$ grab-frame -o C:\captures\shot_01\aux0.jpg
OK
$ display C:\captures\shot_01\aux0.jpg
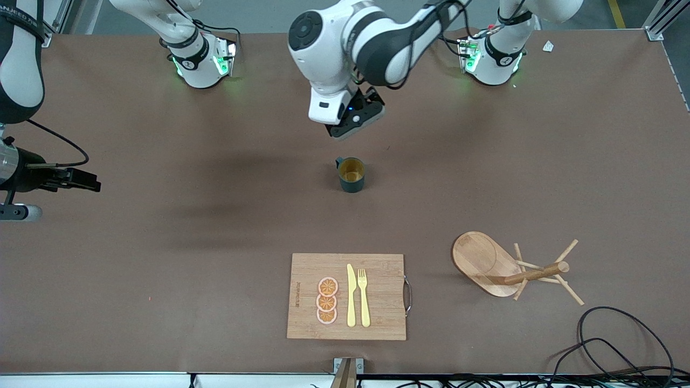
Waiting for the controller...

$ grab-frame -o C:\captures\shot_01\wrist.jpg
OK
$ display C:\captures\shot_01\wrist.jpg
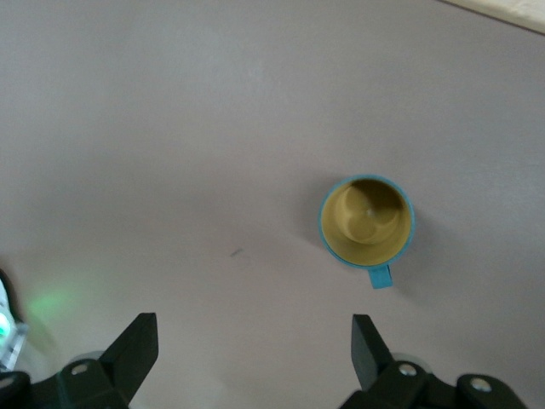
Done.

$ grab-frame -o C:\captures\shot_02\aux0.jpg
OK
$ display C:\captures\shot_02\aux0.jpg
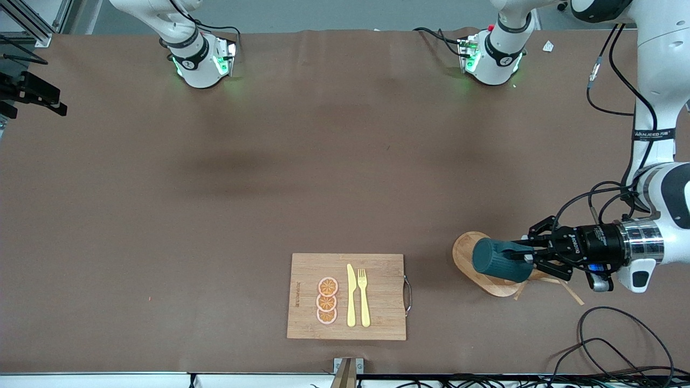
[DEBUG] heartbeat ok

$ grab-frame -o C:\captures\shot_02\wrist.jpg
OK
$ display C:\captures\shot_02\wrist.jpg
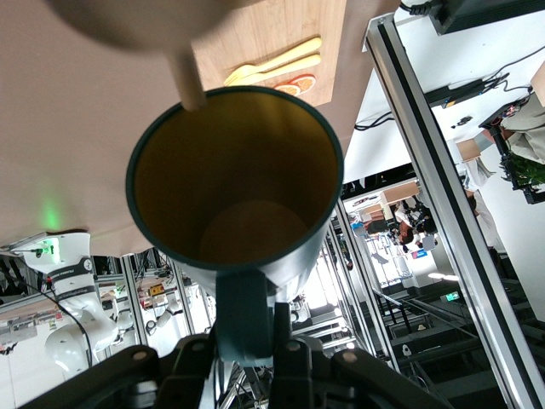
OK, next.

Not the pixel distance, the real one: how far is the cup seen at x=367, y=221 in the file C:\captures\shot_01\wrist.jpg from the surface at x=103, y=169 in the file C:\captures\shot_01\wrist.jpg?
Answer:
Approx. 382 millimeters
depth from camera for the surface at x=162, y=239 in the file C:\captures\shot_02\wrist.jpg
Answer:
Approx. 130 millimeters
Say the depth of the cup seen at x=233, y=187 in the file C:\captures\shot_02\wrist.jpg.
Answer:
Approx. 195 millimeters
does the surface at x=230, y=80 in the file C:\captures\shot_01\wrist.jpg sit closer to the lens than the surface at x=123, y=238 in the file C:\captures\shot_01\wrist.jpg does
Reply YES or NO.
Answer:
YES
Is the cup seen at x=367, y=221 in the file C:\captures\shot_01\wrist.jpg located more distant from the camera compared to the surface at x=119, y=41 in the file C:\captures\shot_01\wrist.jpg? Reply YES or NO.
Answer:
NO
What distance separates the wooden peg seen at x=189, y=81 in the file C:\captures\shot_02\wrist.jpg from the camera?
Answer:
Approx. 128 millimeters
